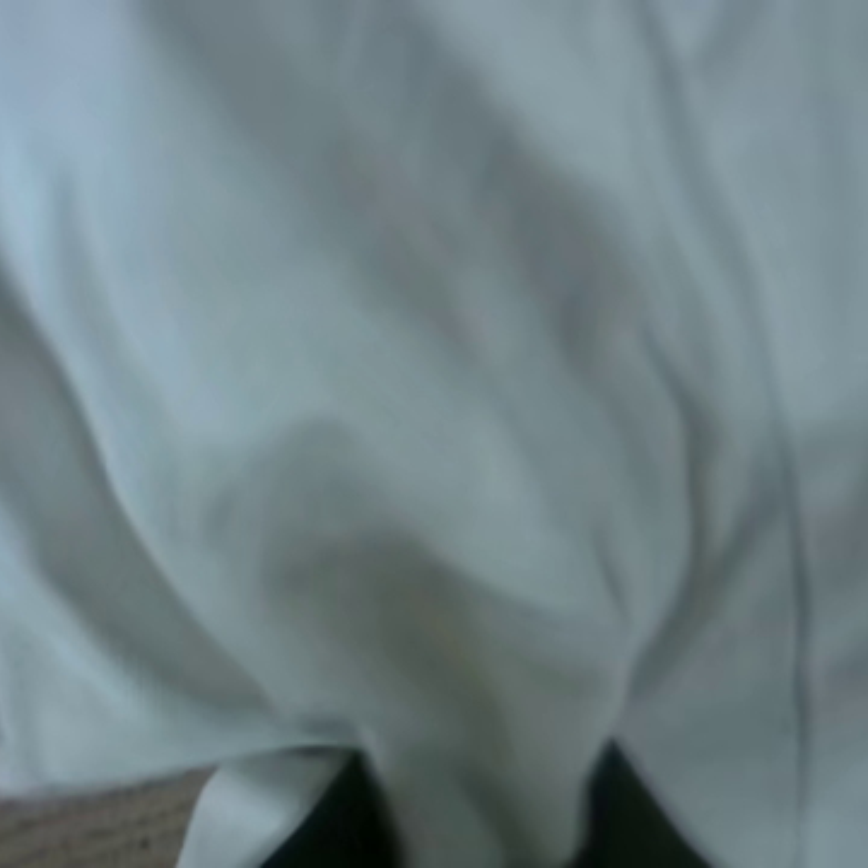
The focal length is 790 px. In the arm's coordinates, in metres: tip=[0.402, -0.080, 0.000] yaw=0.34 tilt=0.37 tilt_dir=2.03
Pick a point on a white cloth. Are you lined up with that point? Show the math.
White cloth: pixel (536, 377)
Spot straight below the gripper: (489, 667)
Offset right in the picture: about 0.006 m
Offset up in the picture: about 0.041 m
Picture right, in the arm's axes = (cos(yaw), sin(yaw)) = (cos(0.34), sin(0.34)) = (0.943, 0.333)
Picture up, in the arm's axes = (-sin(yaw), cos(yaw)) = (-0.333, 0.943)
Move = offset right * picture right + offset up * picture up = 0.006 * (0.943, 0.333) + 0.041 * (-0.333, 0.943) = (-0.008, 0.041) m
Goal = tip + move = (0.402, -0.080) + (-0.008, 0.041) = (0.394, -0.039) m
Length of the move = sqrt((-0.008)^2 + 0.041^2) = 0.042 m
Lined up (within 0.02 m)? 0.042 >= 0.02, so no
